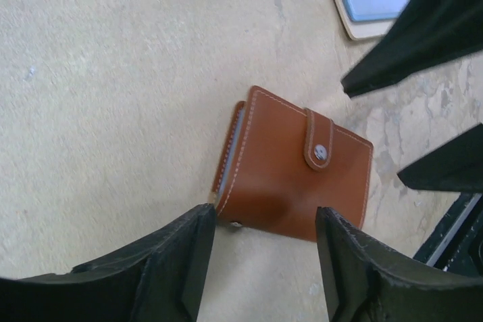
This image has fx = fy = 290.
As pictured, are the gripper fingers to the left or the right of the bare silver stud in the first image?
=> Left.
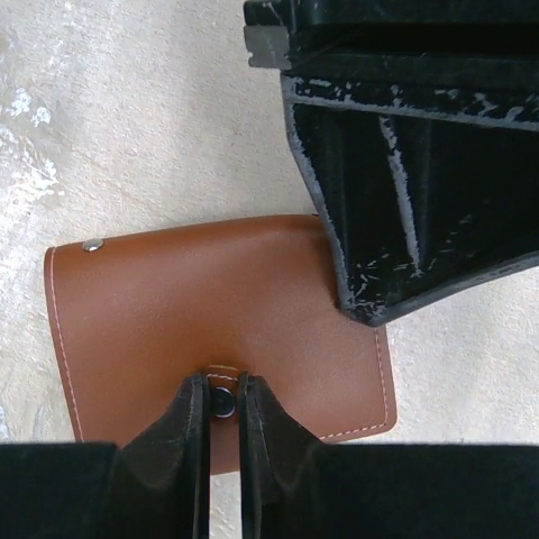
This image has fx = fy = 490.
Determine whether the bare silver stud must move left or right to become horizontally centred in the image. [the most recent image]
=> Right.
